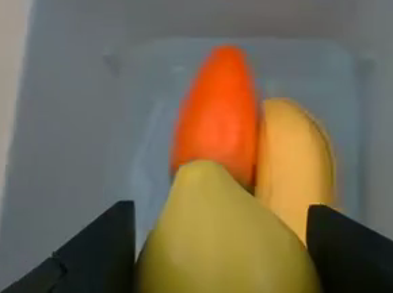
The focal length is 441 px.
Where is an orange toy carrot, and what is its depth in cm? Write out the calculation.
Pixel: (212, 115)
Edges: (179, 108), (259, 119)
Apparent span = √((259 - 179)² + (119 - 108)²) = 81 px
True span ≈ 3.5 cm
Distance from the camera = focal length · true span / apparent span = 441 · 3.5 / 81 = 19.1 cm
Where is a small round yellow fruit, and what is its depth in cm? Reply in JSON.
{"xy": [222, 291], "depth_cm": 9.1}
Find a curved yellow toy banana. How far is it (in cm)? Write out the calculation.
Pixel: (294, 162)
Edges: (257, 166), (335, 174)
Apparent span = √((335 - 257)² + (174 - 166)²) = 78 px
True span ≈ 3.2 cm
Distance from the camera = focal length · true span / apparent span = 441 · 3.2 / 78 = 18.1 cm
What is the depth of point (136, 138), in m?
0.221
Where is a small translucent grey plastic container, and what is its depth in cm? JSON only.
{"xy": [75, 109], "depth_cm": 19.8}
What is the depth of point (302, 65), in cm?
21.4
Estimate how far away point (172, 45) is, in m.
0.223
